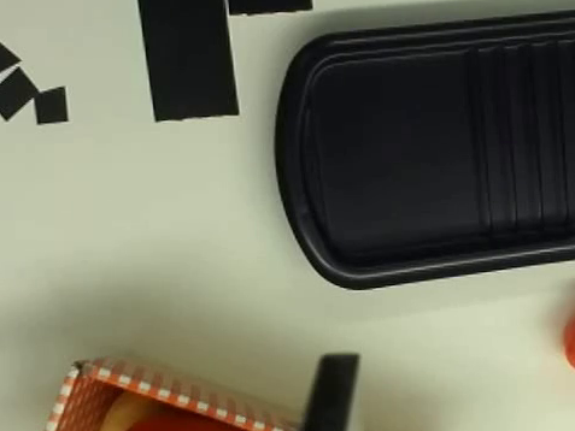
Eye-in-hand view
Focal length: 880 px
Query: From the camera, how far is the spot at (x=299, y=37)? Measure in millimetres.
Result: The distance between the lens and the spot at (x=299, y=37) is 551 millimetres.
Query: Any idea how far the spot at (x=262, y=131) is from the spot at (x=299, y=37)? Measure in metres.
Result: The spot at (x=299, y=37) lies at a distance from the spot at (x=262, y=131) of about 0.062 metres.
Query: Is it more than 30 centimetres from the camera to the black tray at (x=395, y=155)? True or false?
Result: True.
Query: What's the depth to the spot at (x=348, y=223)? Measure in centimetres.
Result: The z-distance from the camera to the spot at (x=348, y=223) is 55.7 centimetres.
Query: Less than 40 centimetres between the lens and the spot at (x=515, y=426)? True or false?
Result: False.
